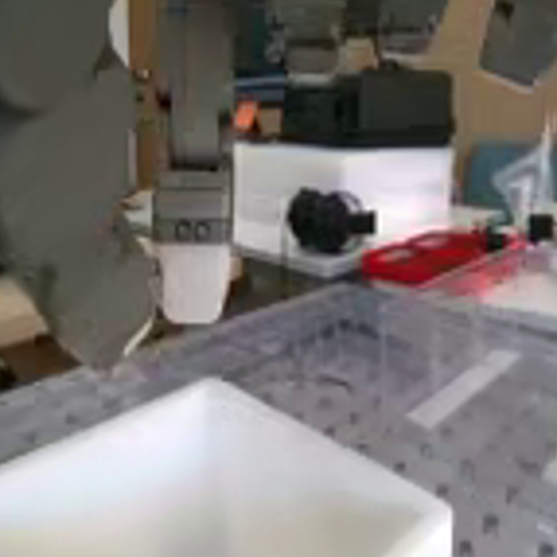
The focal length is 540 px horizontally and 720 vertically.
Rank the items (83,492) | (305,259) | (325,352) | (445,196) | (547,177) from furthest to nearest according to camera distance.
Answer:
(445,196)
(547,177)
(305,259)
(325,352)
(83,492)

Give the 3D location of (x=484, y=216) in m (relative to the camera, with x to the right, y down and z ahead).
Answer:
(0.568, -0.129, 1.452)

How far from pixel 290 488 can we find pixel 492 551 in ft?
0.334

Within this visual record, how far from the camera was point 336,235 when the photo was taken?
1.006 meters

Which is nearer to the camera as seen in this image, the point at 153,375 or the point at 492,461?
the point at 492,461

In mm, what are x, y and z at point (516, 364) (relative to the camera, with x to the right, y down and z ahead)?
(110, 30, 245)

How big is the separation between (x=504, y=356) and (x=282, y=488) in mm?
128

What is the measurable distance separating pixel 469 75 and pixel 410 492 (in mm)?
3103

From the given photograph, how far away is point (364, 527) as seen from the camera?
15.8cm

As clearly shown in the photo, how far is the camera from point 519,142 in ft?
8.433

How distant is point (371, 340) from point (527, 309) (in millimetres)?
120

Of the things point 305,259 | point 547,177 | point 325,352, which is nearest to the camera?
point 325,352

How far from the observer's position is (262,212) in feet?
4.415

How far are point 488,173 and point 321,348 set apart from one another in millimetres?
2443

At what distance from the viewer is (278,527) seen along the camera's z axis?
18.5cm

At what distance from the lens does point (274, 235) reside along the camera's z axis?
122.4cm

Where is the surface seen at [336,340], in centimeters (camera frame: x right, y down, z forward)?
(4.8, 3.8, 43.7)

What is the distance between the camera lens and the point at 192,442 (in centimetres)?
20.2

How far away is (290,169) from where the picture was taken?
1.311 metres

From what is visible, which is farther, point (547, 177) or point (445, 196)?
point (445, 196)

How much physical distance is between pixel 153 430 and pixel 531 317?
1.030ft

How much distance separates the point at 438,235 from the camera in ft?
3.493

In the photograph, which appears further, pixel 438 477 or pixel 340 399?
pixel 340 399
